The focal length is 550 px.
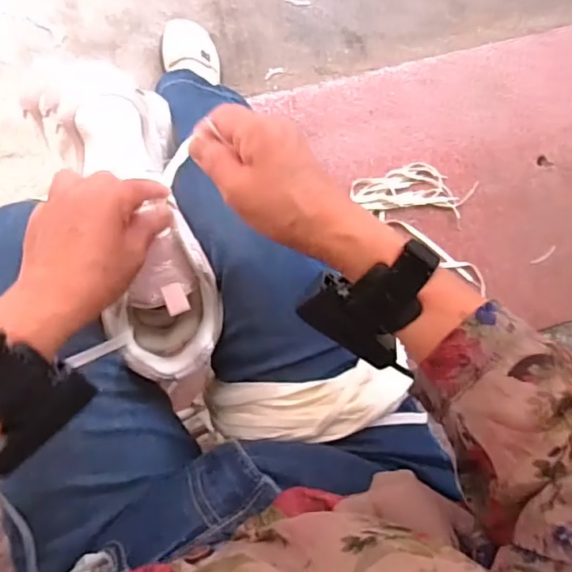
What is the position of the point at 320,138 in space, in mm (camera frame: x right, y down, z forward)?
(57, -244, 899)

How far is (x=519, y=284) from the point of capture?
944mm

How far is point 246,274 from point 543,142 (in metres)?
0.74

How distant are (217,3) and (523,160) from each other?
1.912 feet

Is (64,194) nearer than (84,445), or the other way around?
(64,194)

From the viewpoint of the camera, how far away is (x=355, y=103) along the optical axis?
2.955 feet

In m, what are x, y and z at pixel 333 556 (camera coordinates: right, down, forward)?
(0.022, 0.122, 0.252)

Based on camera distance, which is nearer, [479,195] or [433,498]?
[433,498]

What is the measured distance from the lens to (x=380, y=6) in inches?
36.79

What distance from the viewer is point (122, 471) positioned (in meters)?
0.43

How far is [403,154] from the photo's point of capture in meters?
0.92

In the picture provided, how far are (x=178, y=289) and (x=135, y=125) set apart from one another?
0.14 m

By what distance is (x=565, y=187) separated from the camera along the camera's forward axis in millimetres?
939

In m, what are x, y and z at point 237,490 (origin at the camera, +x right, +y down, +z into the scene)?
(-0.030, 0.127, 0.346)

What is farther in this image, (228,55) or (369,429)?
(228,55)

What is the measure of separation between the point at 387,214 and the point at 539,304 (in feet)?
1.03

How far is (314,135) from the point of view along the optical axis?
0.90 metres

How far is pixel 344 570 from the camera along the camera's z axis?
0.797 ft

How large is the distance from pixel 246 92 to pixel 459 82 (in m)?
0.37

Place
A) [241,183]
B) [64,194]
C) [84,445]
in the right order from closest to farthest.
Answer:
[241,183], [64,194], [84,445]

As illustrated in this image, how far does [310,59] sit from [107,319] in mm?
651

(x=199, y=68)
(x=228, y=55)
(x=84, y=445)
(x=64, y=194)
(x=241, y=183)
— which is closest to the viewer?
(x=241, y=183)

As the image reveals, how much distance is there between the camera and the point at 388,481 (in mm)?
323
